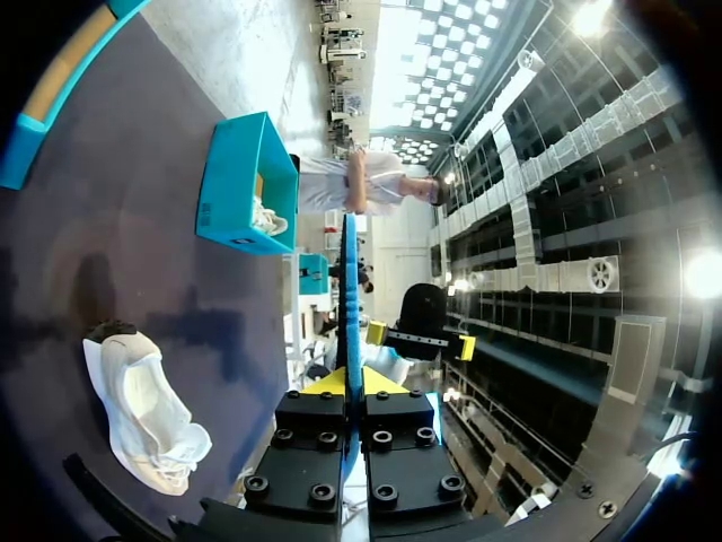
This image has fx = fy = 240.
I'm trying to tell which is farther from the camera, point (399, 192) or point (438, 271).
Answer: point (438, 271)
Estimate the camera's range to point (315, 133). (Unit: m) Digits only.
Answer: 5.38
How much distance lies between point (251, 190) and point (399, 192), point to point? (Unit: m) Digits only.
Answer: 1.23
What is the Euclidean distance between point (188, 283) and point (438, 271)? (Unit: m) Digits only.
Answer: 8.13
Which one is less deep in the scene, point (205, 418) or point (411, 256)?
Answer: point (205, 418)
